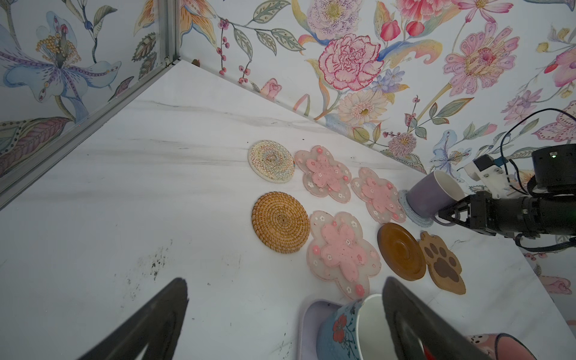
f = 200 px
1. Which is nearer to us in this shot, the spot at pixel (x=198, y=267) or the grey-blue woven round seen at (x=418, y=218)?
the spot at pixel (x=198, y=267)
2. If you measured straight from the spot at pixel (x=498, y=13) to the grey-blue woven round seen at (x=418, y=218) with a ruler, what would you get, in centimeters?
about 44.3 cm
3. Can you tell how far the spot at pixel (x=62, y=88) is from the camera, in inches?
about 12.7 in
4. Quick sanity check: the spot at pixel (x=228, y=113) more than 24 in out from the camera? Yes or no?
no
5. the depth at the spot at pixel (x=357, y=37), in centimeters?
about 48.6 cm
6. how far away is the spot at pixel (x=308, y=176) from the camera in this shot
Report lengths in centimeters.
about 44.5 cm
